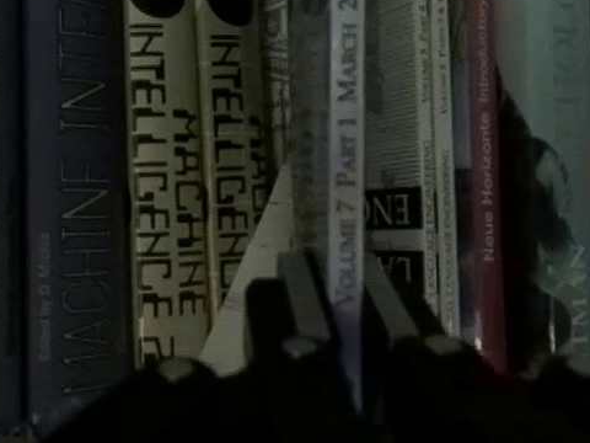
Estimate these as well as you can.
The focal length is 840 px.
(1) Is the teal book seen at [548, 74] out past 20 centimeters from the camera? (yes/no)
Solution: yes
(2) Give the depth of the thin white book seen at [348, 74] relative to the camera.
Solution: Approximately 14.7 centimeters.
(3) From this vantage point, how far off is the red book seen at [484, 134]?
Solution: That's 30.6 centimeters.
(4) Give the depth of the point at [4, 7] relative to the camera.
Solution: Estimated at 24.5 centimeters.
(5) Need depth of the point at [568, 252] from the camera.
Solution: About 32.2 centimeters.
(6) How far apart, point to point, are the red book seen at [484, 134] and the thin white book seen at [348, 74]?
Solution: I get 16.9 centimeters.
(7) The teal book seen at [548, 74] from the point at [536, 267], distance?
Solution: Around 6.9 centimeters.
